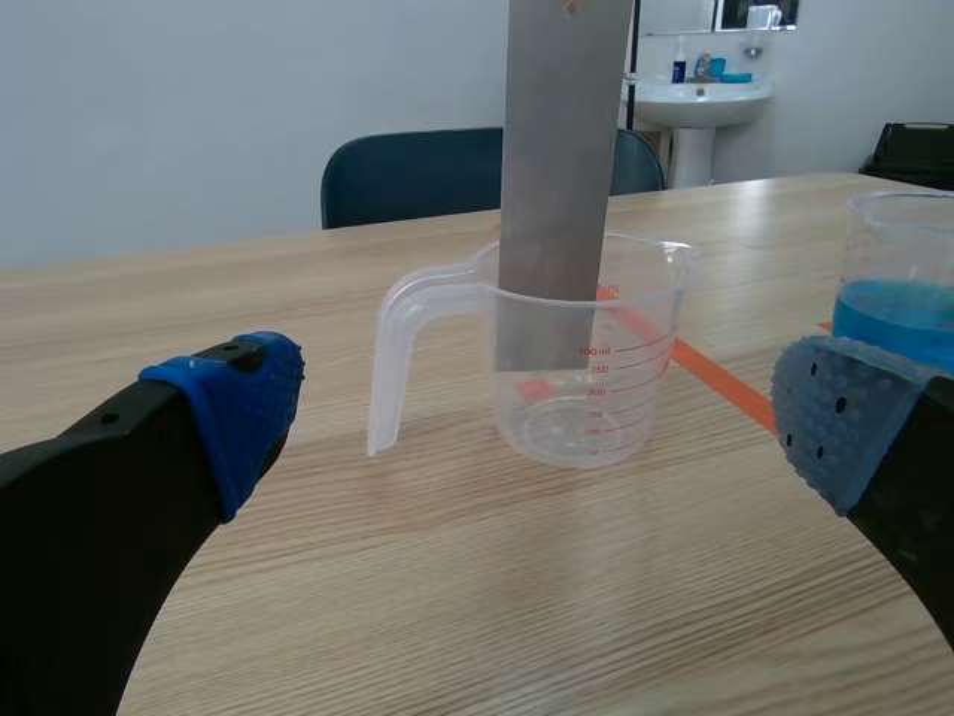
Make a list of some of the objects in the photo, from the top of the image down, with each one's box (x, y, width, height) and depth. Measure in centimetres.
- soap dispenser bottle: [672, 36, 15, 48], 221.8 cm
- metal faucet: [686, 52, 34, 32], 225.4 cm
- white pedestal sink: [635, 79, 139, 109], 221.4 cm
- dark blue chair: [322, 128, 343, 100], 72.3 cm
- cup with blue liquid: [832, 192, 122, 181], 29.6 cm
- clear plastic measuring cup: [367, 234, 332, 234], 23.9 cm

